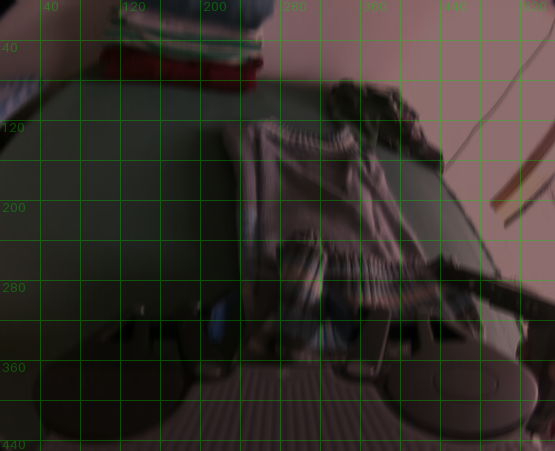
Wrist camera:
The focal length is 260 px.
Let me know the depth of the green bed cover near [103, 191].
0.187 meters
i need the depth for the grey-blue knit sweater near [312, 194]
0.248 meters
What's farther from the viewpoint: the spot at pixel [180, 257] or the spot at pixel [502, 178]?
the spot at pixel [502, 178]
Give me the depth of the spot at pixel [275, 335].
0.125 meters
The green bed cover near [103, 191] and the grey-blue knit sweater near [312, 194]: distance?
0.198 meters
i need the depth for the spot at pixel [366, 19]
0.410 meters
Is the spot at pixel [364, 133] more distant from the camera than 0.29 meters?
yes
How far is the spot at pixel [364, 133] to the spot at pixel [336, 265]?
0.367 meters
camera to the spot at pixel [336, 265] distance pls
0.173 meters
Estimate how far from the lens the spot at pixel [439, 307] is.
0.168 meters
